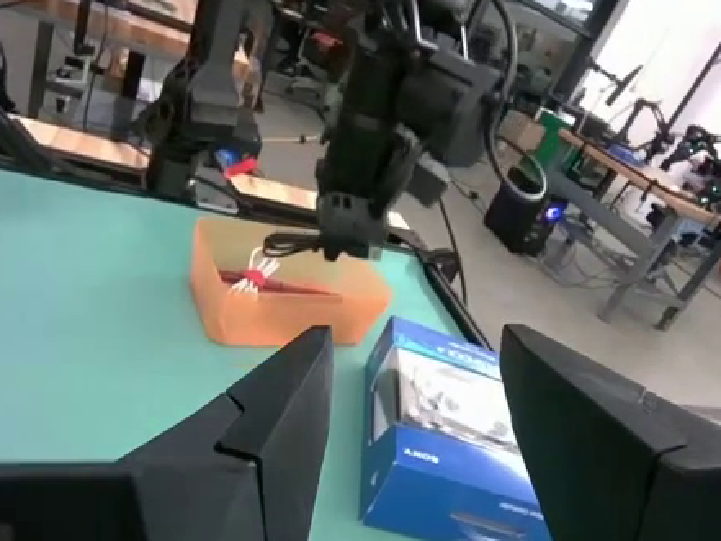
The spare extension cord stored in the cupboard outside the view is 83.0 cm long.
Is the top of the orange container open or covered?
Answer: Open
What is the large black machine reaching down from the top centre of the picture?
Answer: A robot arm
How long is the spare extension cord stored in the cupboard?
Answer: The spare extension cord is 83.0 cm long.
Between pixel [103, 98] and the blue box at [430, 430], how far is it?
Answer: ~2.83 m
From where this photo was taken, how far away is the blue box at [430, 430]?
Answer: ~0.39 m
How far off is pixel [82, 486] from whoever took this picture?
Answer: ~0.03 m
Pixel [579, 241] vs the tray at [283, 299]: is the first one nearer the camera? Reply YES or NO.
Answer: NO
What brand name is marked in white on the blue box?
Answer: The blue box is marked with the name SONY.
